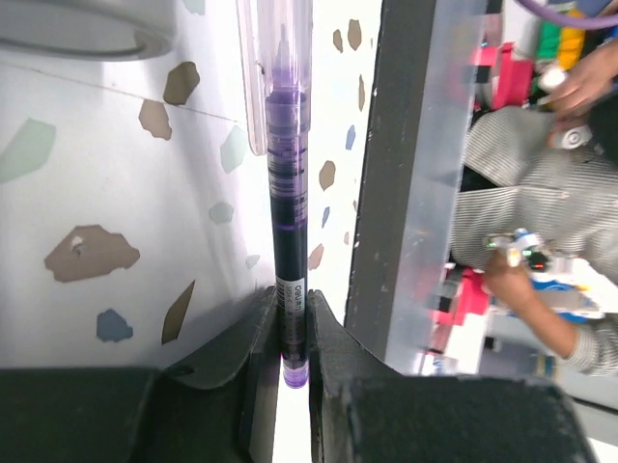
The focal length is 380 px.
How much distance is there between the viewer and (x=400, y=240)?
0.326 meters

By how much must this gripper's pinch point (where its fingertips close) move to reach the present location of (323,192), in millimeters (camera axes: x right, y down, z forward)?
(12, -45, 33)

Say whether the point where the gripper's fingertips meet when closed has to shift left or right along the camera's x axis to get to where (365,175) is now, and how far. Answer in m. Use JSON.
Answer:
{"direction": "right", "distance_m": 0.039}

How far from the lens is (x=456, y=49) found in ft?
1.425

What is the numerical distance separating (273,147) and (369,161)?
0.500ft

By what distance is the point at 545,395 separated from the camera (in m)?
0.033

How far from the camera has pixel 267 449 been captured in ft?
0.327

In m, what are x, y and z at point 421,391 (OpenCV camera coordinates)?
(0.009, 0.014, 0.033)

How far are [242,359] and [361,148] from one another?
16.5 centimetres

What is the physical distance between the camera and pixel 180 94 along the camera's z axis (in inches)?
3.70

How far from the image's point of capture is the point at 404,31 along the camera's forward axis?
0.802 ft

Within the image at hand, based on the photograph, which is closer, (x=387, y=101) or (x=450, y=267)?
(x=387, y=101)

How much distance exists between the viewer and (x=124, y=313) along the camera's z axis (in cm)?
8.9

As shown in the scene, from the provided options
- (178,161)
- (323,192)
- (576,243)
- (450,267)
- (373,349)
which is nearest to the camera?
(178,161)

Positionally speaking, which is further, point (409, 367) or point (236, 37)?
point (409, 367)

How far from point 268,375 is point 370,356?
0.101 feet

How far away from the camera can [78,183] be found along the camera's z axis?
7.5 centimetres

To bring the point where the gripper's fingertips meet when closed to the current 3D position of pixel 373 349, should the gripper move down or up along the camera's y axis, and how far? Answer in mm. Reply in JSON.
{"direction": "down", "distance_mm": 69}

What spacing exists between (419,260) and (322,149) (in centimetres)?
30.1

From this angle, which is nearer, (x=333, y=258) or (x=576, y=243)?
(x=333, y=258)

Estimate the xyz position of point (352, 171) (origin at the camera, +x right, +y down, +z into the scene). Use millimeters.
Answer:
(21, -36, 215)

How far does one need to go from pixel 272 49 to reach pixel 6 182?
54 mm

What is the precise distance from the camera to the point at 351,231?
22.8cm

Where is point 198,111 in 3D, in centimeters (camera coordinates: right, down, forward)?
(-3.1, -3.3, 10.0)

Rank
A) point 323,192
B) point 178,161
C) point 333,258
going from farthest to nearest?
point 333,258 → point 323,192 → point 178,161

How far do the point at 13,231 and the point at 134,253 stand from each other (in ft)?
0.087

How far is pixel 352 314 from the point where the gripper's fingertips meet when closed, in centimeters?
11.6
